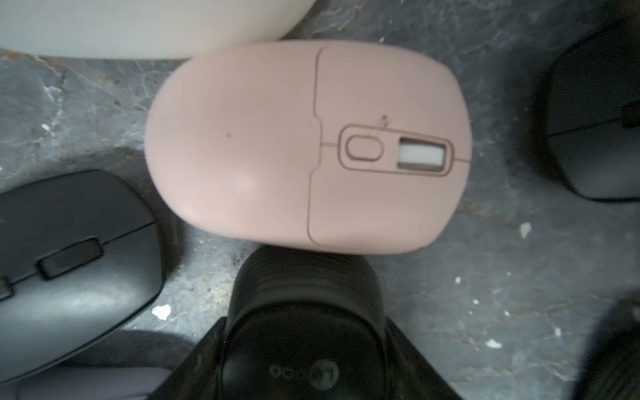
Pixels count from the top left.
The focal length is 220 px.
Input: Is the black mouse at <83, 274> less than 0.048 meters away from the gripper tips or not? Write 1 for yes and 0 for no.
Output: 0
